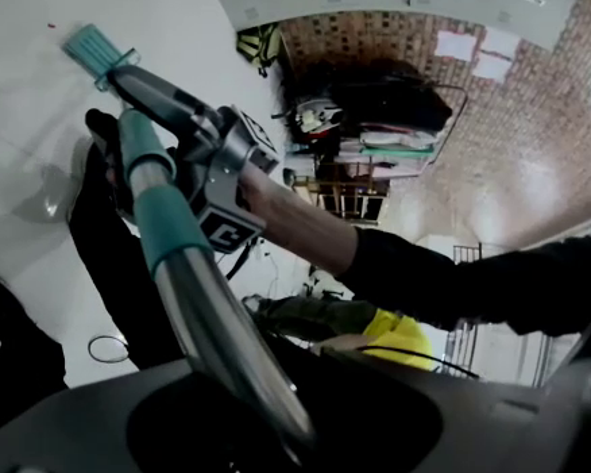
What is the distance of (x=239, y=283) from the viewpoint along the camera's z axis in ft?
3.96

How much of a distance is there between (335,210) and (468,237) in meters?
3.53

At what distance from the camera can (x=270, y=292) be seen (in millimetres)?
1737

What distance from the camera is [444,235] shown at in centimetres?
406.0

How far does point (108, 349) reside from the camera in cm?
47.0

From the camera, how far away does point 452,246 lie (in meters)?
4.13

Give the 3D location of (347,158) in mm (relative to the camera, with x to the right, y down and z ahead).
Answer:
(518, -776, 1971)

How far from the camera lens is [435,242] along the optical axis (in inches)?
163.88

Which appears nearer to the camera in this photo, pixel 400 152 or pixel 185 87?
pixel 185 87

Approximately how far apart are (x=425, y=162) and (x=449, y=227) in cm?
273.4

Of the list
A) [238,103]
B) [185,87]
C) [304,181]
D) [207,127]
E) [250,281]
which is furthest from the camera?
[304,181]

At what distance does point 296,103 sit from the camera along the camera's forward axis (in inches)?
59.09

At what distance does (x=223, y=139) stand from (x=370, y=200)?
8.582 feet

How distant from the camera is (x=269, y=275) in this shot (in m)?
1.65

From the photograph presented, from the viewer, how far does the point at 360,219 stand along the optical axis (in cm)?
290.7

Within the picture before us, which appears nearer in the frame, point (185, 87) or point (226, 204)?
point (226, 204)

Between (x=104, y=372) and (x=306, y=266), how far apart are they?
2.61 metres

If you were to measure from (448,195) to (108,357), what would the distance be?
12.547ft

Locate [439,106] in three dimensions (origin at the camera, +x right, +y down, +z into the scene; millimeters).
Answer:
(1102, -1017, 1278)

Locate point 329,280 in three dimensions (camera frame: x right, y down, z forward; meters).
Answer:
(0.562, 0.704, 3.223)

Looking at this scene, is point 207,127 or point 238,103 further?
point 238,103

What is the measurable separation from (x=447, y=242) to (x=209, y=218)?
5.34m

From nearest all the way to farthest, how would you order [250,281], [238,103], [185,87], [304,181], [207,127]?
[207,127] < [185,87] < [238,103] < [250,281] < [304,181]
